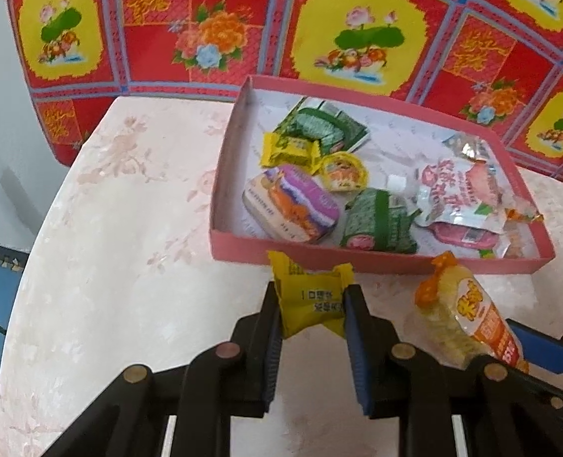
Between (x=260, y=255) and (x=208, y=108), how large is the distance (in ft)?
0.548

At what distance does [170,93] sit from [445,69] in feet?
0.894

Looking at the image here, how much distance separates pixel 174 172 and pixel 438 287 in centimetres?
19.3

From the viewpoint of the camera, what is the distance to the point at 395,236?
178mm

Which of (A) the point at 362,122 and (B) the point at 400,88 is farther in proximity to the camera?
(A) the point at 362,122

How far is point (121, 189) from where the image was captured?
0.203m

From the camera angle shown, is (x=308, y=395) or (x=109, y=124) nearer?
(x=308, y=395)

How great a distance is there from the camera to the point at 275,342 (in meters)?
0.096

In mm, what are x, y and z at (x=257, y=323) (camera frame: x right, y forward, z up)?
(-8, 95, -30)

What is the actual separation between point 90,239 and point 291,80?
21.4 cm

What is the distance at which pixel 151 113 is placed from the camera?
0.253 metres

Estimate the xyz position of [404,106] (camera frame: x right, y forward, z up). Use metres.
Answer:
(0.123, 0.274, 0.124)

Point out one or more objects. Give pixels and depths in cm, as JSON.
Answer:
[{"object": "pink box", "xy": [374, 262], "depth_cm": 17.9}, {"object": "small round yellow cup", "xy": [344, 171], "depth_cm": 21.6}, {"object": "small snack packet", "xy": [311, 302], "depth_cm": 10.9}, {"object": "yellow candy", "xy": [289, 147], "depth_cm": 22.2}]

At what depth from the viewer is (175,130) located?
24.5cm

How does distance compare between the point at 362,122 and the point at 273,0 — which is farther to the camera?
the point at 362,122

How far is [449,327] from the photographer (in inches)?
4.80

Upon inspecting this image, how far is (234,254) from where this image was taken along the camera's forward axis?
17.9 cm

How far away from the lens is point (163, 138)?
0.238 meters
